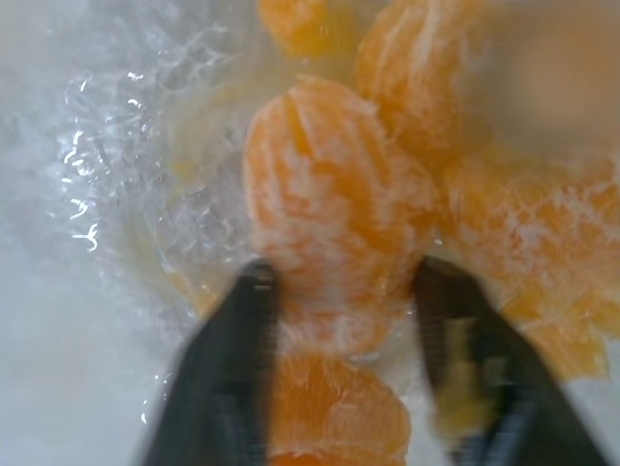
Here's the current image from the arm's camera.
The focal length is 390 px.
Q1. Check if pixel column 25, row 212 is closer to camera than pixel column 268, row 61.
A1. No

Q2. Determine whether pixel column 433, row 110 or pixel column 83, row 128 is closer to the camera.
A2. Pixel column 433, row 110

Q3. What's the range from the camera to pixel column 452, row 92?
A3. Roughly 7.4cm

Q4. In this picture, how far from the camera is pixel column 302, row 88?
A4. Roughly 7.6cm

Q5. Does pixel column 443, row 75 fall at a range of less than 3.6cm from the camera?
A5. No

